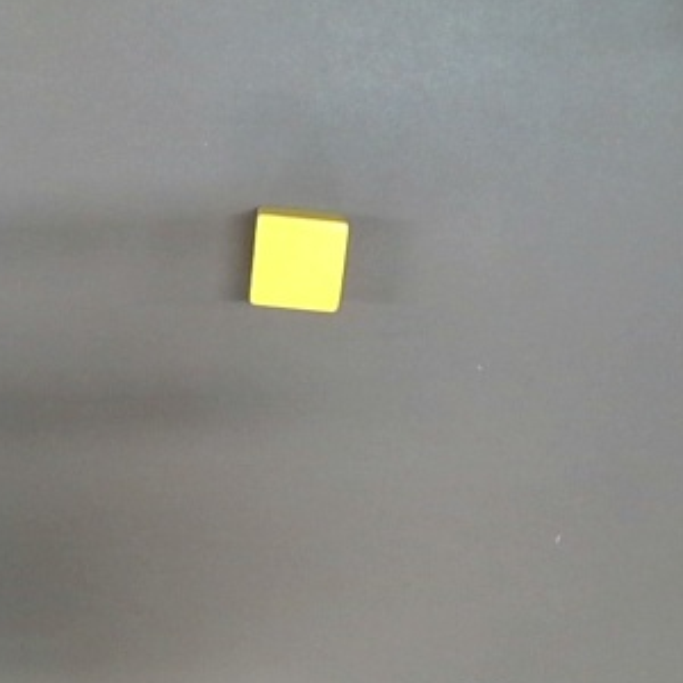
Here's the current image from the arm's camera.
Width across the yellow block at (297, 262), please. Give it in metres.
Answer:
0.051 m
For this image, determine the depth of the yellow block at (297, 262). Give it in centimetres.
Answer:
48.2 cm
